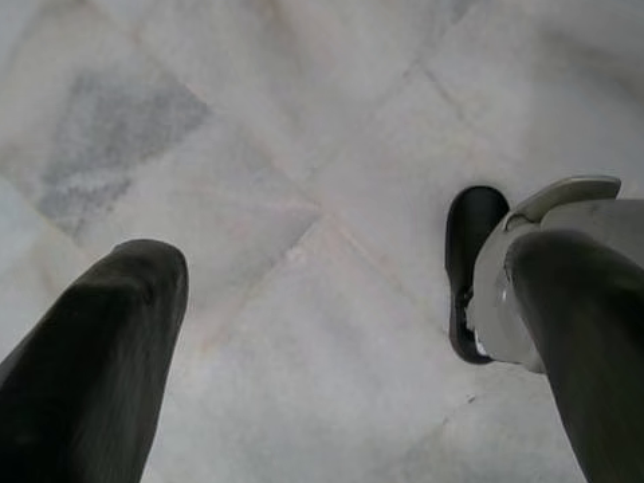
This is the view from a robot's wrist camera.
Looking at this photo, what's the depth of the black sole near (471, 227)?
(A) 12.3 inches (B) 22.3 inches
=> (B)
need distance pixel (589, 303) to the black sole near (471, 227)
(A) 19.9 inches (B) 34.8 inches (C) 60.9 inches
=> (A)
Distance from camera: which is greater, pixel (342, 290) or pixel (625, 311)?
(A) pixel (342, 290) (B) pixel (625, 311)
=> (A)
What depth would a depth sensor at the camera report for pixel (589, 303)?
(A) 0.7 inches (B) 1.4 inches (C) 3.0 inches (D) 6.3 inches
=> (C)
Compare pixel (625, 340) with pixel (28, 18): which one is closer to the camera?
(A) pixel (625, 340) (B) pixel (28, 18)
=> (A)
